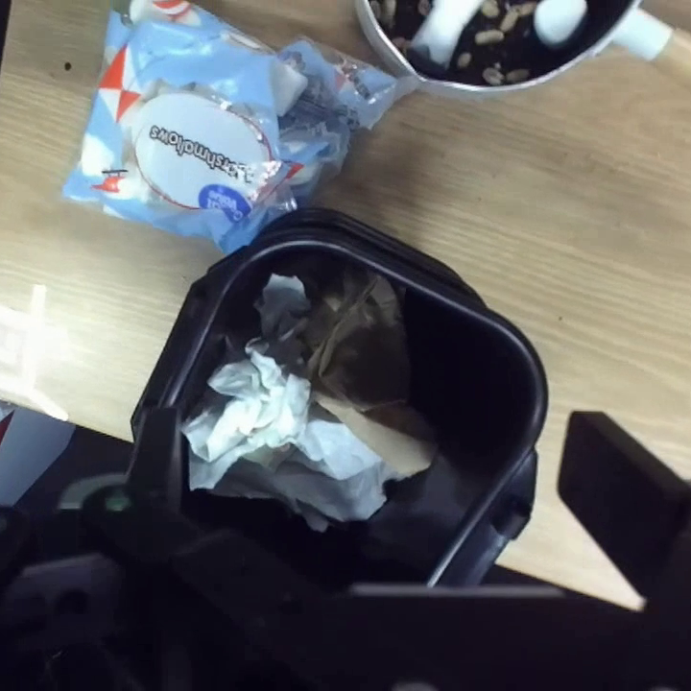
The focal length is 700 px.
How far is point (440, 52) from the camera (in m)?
0.457
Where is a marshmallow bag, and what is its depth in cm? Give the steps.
Position in the image: (226, 118)
Edges: (96, 91), (337, 168)
Apparent size = sqrt((337 - 96)^2 + (168 - 91)^2) = 253 px
True size: about 16.6 cm
Distance from the camera = focal length * true size / apparent size = 700 * 16.6 / 253 = 45.9 cm
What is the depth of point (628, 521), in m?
0.135
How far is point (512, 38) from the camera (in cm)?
47.0
